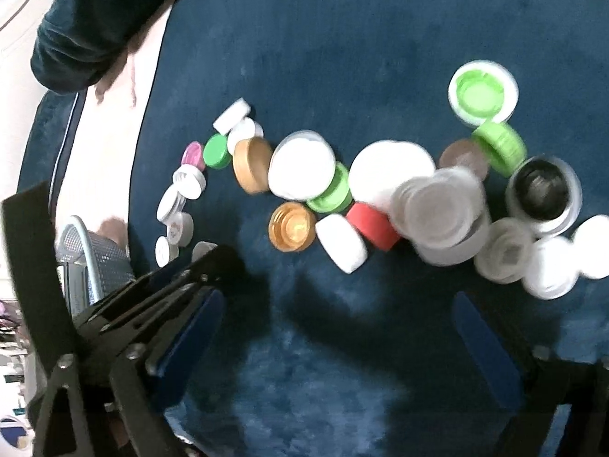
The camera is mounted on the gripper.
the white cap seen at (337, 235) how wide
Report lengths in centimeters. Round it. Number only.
2
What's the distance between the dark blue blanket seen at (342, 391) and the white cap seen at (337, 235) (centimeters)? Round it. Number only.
10
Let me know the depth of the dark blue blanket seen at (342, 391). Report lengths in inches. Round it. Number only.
6
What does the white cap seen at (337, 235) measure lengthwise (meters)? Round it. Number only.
0.03
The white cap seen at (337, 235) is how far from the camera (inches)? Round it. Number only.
6
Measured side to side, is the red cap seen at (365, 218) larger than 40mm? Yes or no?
no
